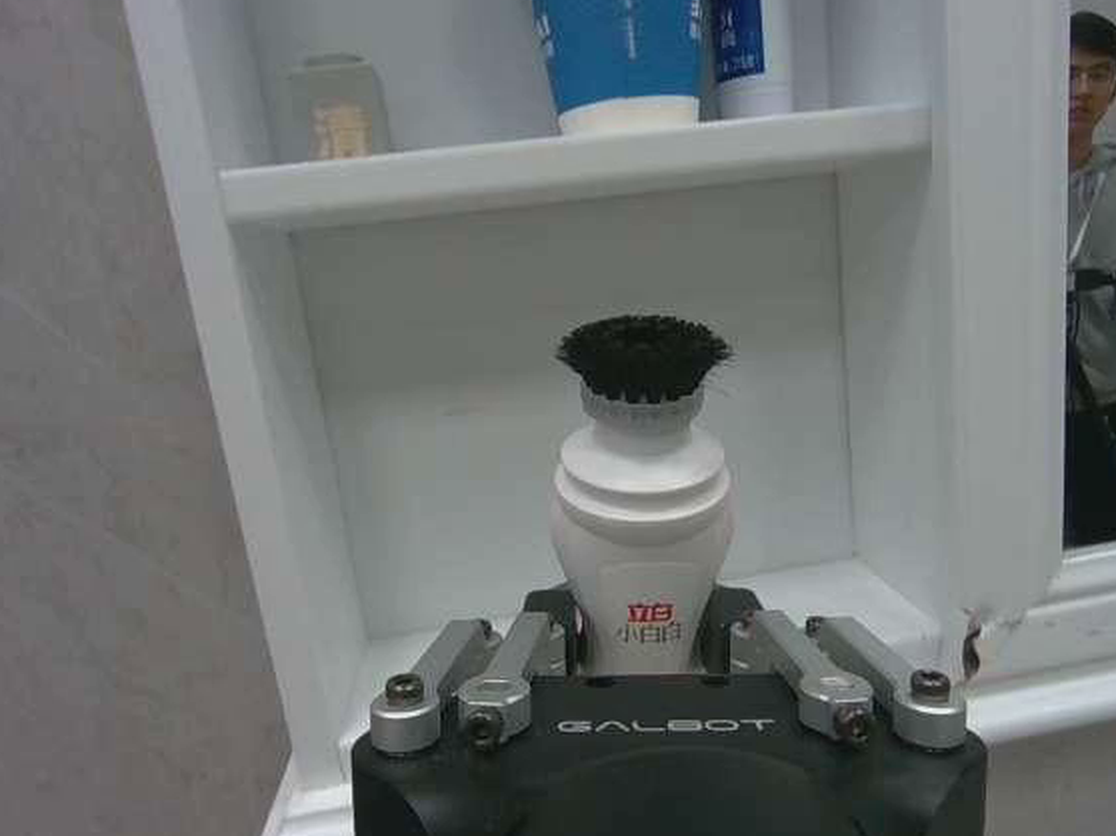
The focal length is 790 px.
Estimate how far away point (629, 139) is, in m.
0.287
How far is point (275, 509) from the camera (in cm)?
29.2
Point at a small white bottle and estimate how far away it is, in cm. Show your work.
Position in the image: (749, 75)
Edge pixels: (713, 27), (789, 24)
Size in the image = √((789 − 713)² + (27 − 24)²) = 76 px
Actual size ≈ 3.1 cm
Distance = focal length × actual size ÷ size in the image = 790 × 3.1 ÷ 76 = 32.2 cm
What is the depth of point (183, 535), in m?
0.376
